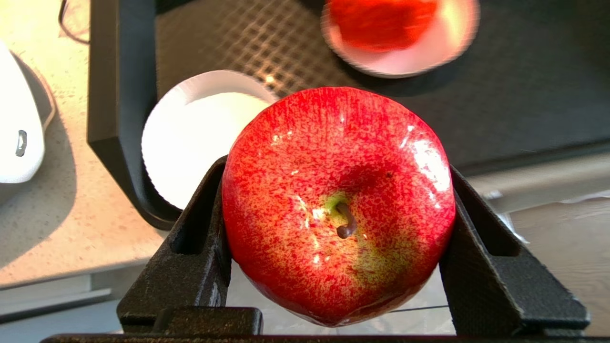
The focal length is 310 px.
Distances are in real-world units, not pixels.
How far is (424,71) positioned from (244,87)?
0.135 meters

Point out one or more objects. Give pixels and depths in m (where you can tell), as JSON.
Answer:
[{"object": "empty white plate", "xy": [190, 133], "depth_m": 0.227}, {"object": "glossy red apple", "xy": [334, 200]}, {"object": "black tray", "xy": [119, 95]}, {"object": "blurred orange-red fruit", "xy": [381, 18], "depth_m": 0.210}]

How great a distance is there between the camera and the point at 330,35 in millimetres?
235

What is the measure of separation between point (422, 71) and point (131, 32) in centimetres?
22.6

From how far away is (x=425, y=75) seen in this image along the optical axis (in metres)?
0.231

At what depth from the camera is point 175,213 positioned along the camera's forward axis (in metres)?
0.226

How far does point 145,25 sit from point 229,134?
0.126 metres

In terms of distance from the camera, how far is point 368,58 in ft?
0.766

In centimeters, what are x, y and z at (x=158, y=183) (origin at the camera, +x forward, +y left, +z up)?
(21.5, 10.2, -0.8)

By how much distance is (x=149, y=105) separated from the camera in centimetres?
24.5

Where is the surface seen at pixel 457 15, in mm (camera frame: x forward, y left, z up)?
(229, -115, 117)

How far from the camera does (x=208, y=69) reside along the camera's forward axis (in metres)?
0.255

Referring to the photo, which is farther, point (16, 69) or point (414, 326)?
point (414, 326)

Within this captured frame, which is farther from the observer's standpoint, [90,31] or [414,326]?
[414,326]

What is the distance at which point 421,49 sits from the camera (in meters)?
0.231

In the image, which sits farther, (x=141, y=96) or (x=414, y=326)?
(x=414, y=326)

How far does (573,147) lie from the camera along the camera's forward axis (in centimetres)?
21.5

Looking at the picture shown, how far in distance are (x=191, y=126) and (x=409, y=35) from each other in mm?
170
